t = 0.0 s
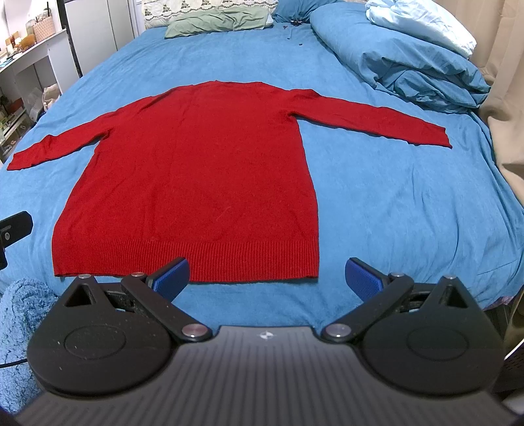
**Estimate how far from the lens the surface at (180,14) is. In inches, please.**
49.2 inches

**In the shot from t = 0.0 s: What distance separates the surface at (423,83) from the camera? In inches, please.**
20.3 inches

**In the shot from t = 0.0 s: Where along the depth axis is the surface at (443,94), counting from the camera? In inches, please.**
20.3 inches

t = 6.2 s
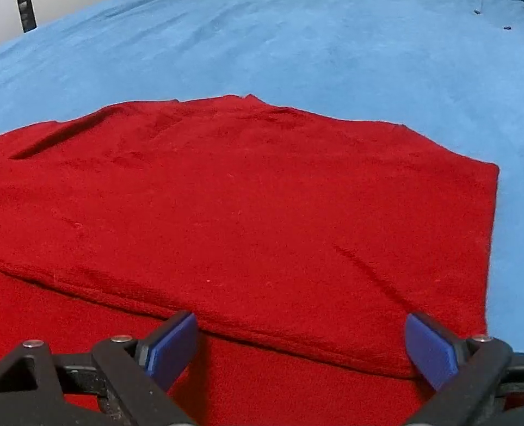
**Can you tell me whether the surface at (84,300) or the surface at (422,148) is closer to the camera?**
the surface at (84,300)

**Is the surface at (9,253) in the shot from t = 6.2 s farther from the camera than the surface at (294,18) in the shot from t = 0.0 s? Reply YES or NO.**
NO

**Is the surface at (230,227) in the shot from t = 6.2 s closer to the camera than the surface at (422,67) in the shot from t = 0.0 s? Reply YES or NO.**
YES

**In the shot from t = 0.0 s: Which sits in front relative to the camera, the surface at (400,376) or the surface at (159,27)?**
the surface at (400,376)

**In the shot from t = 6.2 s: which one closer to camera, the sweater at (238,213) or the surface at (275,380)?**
the surface at (275,380)

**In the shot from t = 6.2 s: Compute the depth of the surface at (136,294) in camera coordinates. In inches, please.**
7.2 inches

